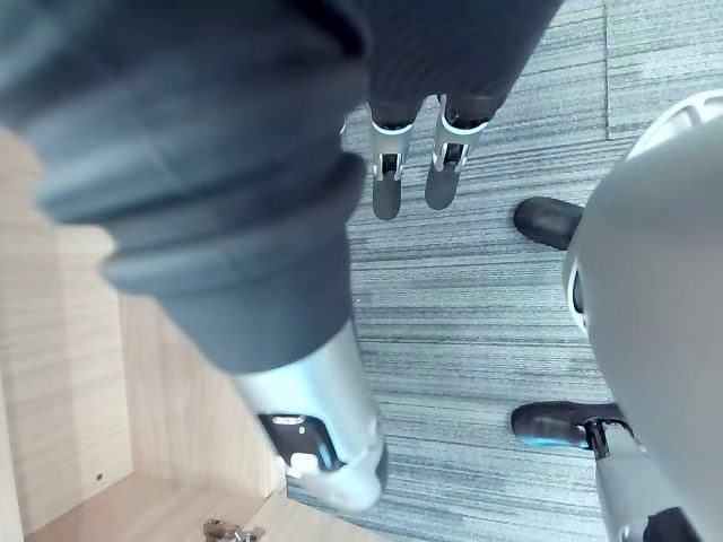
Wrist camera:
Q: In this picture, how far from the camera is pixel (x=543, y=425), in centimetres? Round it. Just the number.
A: 55
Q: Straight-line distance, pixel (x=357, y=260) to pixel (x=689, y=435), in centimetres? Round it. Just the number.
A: 55
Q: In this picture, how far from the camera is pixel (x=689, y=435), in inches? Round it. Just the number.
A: 5
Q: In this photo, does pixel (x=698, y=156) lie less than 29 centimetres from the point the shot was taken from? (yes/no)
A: yes
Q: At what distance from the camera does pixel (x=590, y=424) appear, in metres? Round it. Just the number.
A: 0.52
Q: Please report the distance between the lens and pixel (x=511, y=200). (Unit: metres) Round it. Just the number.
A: 0.55
